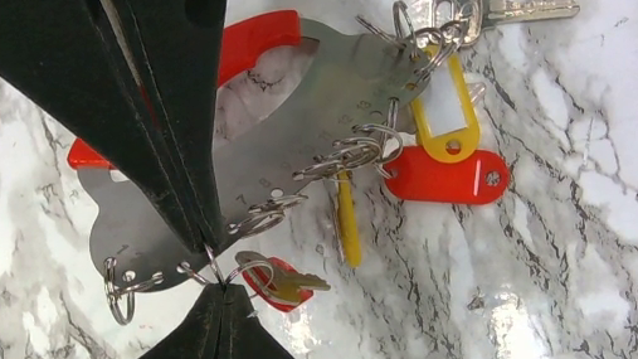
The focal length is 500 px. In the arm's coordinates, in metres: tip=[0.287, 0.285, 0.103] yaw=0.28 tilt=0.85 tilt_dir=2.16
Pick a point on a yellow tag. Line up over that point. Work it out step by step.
Yellow tag: at (444, 102)
Spot straight below the gripper: (295, 259)
Gap right in the image ≈ 0.064 m
Gap up in the image ≈ 0.067 m
Image right, in the arm's axes = (cos(yaw), sin(yaw)) = (cos(0.28), sin(0.28)) = (0.961, 0.276)
Image up, in the arm's axes = (-sin(yaw), cos(yaw)) = (-0.276, 0.961)
Move = gap right * image right + gap up * image up = 0.064 * (0.961, 0.276) + 0.067 * (-0.276, 0.961) = (0.043, 0.082) m
Target = tip + move = (0.287, 0.285) + (0.043, 0.082) = (0.330, 0.367) m
Length of the move = sqrt(0.043^2 + 0.082^2) = 0.093 m
Already lined up (within 0.02 m)? 0.093 >= 0.02, so no
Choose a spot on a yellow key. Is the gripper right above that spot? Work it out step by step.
Yellow key: at (346, 224)
Spot straight below the gripper: (295, 259)
Gap right in the image ≈ 0.025 m
Gap up in the image ≈ 0.018 m
Image right, in the arm's axes = (cos(yaw), sin(yaw)) = (cos(0.28), sin(0.28)) = (0.961, 0.276)
Image up, in the arm's axes = (-sin(yaw), cos(yaw)) = (-0.276, 0.961)
Move = gap right * image right + gap up * image up = 0.025 * (0.961, 0.276) + 0.018 * (-0.276, 0.961) = (0.019, 0.024) m
Target = tip + move = (0.287, 0.285) + (0.019, 0.024) = (0.306, 0.309) m
Length of the move = sqrt(0.019^2 + 0.024^2) = 0.031 m
Lined up (within 0.02 m)? 0.031 >= 0.02, so no
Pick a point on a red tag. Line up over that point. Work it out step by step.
Red tag: at (444, 175)
Spot straight below the gripper: (295, 259)
Gap right in the image ≈ 0.064 m
Gap up in the image ≈ 0.038 m
Image right, in the arm's axes = (cos(yaw), sin(yaw)) = (cos(0.28), sin(0.28)) = (0.961, 0.276)
Image up, in the arm's axes = (-sin(yaw), cos(yaw)) = (-0.276, 0.961)
Move = gap right * image right + gap up * image up = 0.064 * (0.961, 0.276) + 0.038 * (-0.276, 0.961) = (0.051, 0.054) m
Target = tip + move = (0.287, 0.285) + (0.051, 0.054) = (0.338, 0.339) m
Length of the move = sqrt(0.051^2 + 0.054^2) = 0.074 m
Already lined up (within 0.02 m)? 0.074 >= 0.02, so no
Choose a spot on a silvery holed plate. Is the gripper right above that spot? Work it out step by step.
Silvery holed plate: at (267, 160)
Spot straight below the gripper: (295, 259)
Gap right in the image ≈ 0.006 m (measured parallel to the ground, though from here the point appears left of the landing spot)
Gap up in the image ≈ 0.042 m
Image right, in the arm's axes = (cos(yaw), sin(yaw)) = (cos(0.28), sin(0.28)) = (0.961, 0.276)
Image up, in the arm's axes = (-sin(yaw), cos(yaw)) = (-0.276, 0.961)
Move = gap right * image right + gap up * image up = 0.006 * (0.961, 0.276) + 0.042 * (-0.276, 0.961) = (-0.006, 0.042) m
Target = tip + move = (0.287, 0.285) + (-0.006, 0.042) = (0.281, 0.327) m
Length of the move = sqrt((-0.006)^2 + 0.042^2) = 0.042 m
Lined up (within 0.02 m)? 0.042 >= 0.02, so no
